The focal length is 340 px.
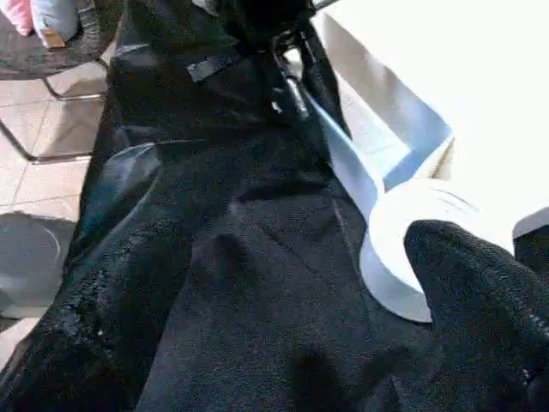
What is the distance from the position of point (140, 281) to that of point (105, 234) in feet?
0.473

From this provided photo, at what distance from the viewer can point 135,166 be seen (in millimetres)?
222

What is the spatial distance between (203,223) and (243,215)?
0.081 ft

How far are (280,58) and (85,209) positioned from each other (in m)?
0.146

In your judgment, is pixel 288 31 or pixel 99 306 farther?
pixel 288 31

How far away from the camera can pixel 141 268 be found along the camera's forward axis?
0.242 ft

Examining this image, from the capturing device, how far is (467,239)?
0.085 metres

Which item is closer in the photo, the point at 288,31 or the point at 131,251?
the point at 131,251

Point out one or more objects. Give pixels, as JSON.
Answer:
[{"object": "tiled floor", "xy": [34, 112]}]

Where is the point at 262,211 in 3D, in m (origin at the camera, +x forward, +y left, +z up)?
(0.214, 0.008, -0.002)

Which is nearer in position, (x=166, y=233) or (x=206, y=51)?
(x=166, y=233)

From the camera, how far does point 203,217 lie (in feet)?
0.690

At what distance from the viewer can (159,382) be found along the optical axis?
0.164 m

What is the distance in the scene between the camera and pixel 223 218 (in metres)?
0.212

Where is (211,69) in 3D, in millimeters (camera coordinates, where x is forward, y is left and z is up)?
(207, 39, 85)

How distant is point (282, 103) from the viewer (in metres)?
0.208

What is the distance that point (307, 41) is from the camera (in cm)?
19.2
